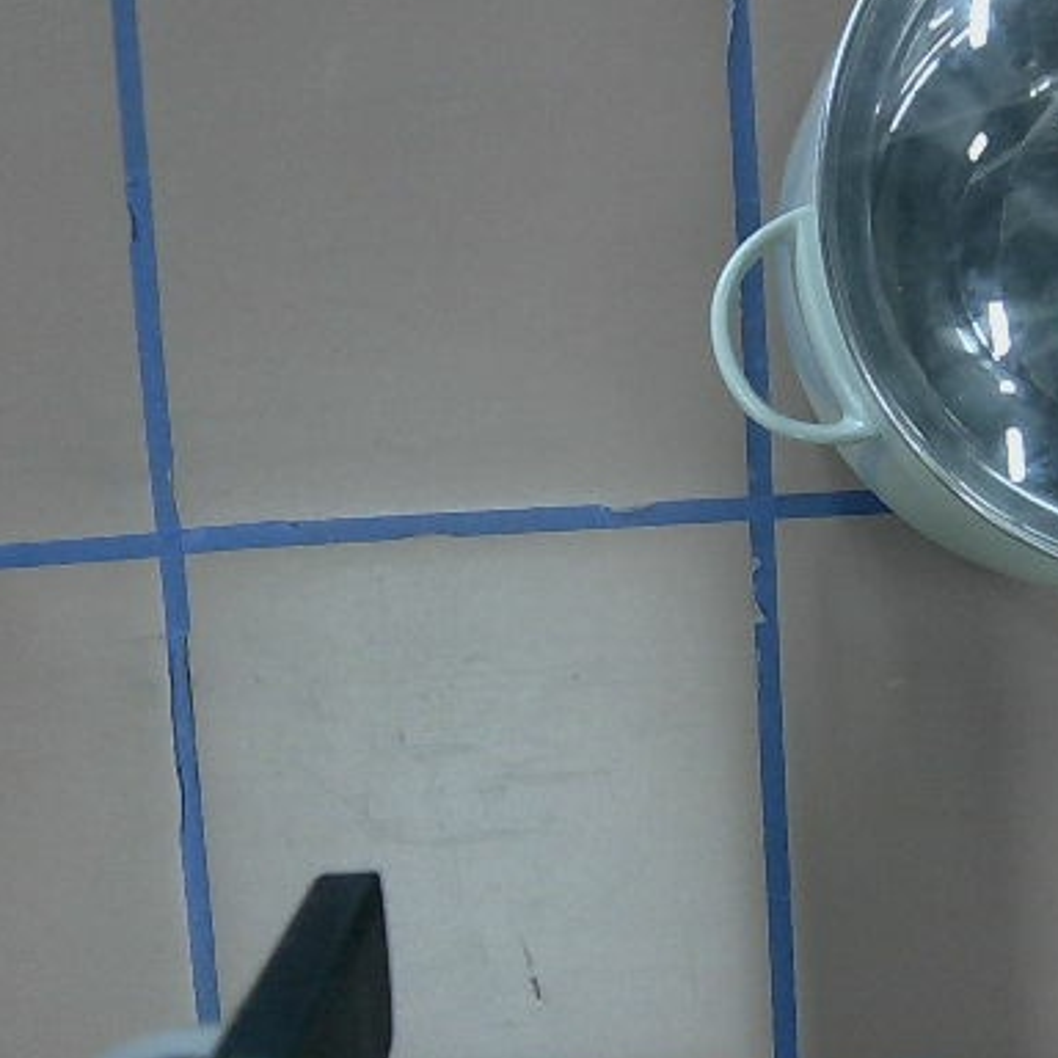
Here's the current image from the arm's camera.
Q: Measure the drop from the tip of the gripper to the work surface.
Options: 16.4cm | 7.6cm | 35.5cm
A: 35.5cm
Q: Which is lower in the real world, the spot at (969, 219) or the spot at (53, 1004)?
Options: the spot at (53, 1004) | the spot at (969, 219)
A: the spot at (53, 1004)
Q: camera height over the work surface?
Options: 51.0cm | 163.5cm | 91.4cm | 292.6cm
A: 51.0cm
